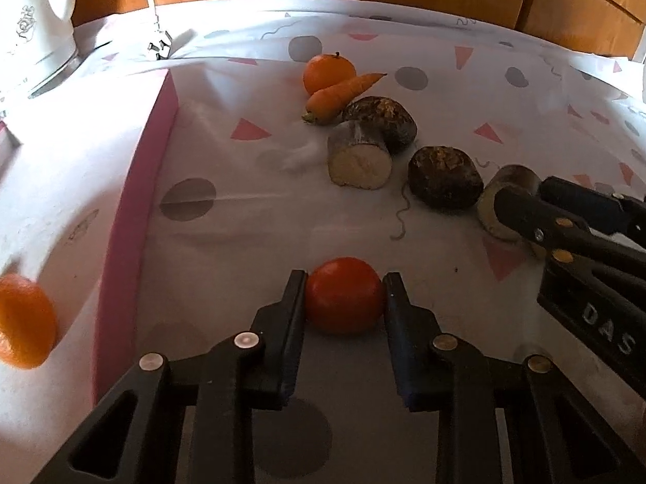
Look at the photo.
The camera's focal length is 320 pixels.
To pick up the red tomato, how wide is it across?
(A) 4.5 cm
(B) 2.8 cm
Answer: B
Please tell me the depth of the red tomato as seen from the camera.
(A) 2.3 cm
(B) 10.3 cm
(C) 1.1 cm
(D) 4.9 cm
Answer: B
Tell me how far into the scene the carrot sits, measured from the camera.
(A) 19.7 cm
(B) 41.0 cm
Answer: A
